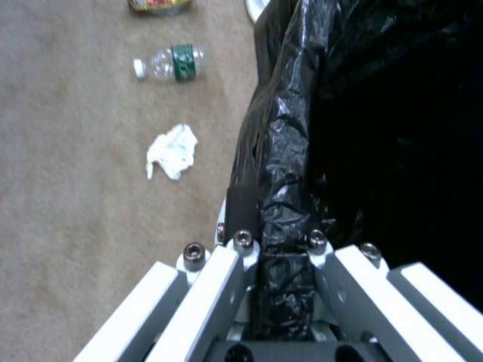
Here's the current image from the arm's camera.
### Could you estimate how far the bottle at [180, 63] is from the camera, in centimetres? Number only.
59.2

